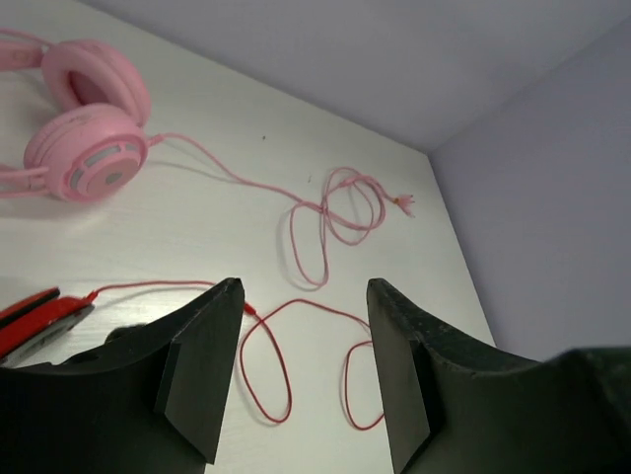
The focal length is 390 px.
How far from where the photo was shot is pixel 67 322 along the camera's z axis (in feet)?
0.98

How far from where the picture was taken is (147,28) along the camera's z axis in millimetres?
551

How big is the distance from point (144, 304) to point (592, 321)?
778 mm

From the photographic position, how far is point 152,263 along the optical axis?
415mm

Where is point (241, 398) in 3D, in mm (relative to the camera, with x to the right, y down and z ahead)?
(-84, 169, 417)

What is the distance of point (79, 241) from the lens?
0.38m

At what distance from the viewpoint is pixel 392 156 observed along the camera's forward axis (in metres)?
0.89

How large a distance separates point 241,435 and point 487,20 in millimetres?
749

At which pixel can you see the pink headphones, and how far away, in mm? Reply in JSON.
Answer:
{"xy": [95, 164], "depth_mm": 337}

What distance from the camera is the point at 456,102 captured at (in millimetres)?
858

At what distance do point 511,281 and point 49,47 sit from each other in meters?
0.88

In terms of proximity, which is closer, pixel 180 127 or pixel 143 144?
pixel 143 144

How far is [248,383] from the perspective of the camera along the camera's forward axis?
0.43 m

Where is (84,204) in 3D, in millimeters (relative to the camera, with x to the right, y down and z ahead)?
(-241, -39, 393)

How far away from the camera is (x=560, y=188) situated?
78.8 cm

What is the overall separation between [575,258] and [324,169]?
1.725ft

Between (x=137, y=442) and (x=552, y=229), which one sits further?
(x=552, y=229)

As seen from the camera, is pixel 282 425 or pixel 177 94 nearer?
pixel 282 425
